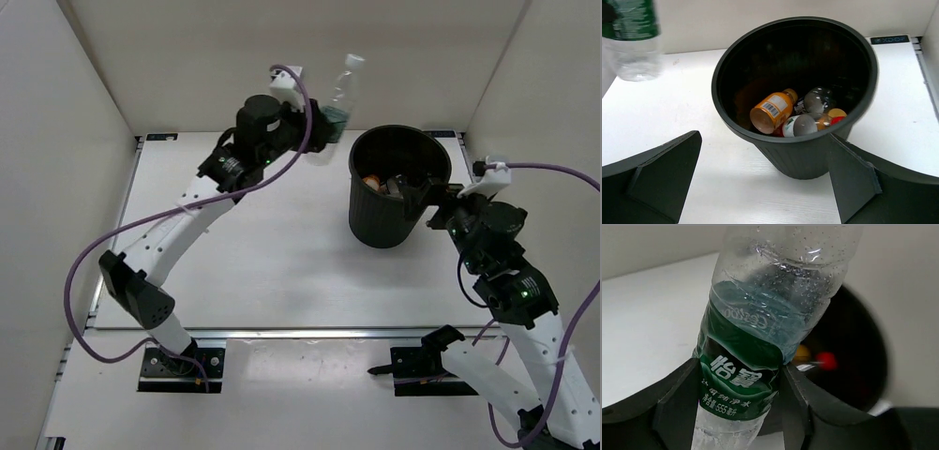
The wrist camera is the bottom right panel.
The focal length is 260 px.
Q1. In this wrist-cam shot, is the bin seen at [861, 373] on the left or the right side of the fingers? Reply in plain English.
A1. To line up with the bin seen at [861, 373], the gripper must shift right.

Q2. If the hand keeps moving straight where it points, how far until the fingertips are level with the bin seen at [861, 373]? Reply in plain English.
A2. Looking down the gripper's axis, the fingertips are behind the bin seen at [861, 373] by 12.9 centimeters.

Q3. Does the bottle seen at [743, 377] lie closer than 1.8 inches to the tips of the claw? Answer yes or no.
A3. Yes.

